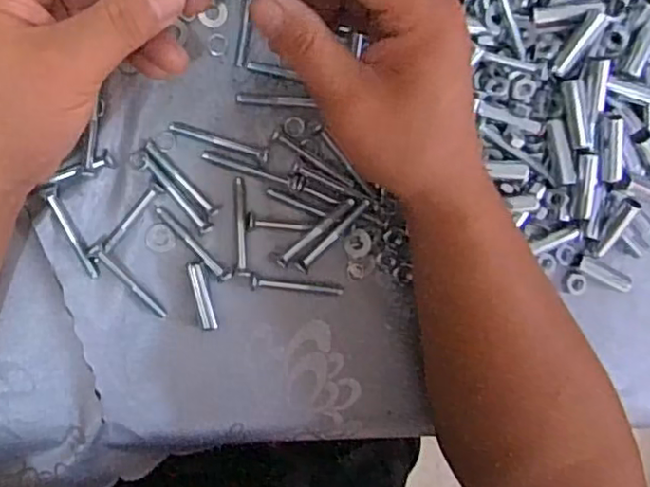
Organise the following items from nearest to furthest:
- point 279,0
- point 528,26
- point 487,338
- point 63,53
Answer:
1. point 63,53
2. point 279,0
3. point 487,338
4. point 528,26

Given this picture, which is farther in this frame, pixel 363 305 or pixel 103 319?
pixel 363 305

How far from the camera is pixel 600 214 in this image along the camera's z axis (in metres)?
0.412

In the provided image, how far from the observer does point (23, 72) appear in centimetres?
23.3

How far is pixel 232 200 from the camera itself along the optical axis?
1.188 feet

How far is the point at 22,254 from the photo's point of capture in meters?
0.336

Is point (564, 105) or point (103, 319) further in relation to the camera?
point (564, 105)

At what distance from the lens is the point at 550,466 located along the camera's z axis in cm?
34.1

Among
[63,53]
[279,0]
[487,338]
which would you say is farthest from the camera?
[487,338]

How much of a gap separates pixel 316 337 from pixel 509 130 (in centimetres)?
16.8

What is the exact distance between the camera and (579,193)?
0.401m

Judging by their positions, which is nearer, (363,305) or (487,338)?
(487,338)

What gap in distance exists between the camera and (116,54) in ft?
0.828

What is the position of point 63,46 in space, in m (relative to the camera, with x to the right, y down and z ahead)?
(-0.101, -0.076, 0.237)

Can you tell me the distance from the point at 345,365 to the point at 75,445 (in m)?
0.165

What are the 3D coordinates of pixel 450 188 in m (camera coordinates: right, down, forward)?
(0.056, -0.025, 0.299)

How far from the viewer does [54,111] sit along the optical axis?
24.6cm

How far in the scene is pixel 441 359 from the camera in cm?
36.7

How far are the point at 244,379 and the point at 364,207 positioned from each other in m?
0.124

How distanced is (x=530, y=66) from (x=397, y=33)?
5.73 inches

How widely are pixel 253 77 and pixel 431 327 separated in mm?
174

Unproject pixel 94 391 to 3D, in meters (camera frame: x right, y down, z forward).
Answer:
(-0.129, 0.083, 0.345)

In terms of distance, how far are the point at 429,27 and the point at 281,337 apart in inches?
7.66
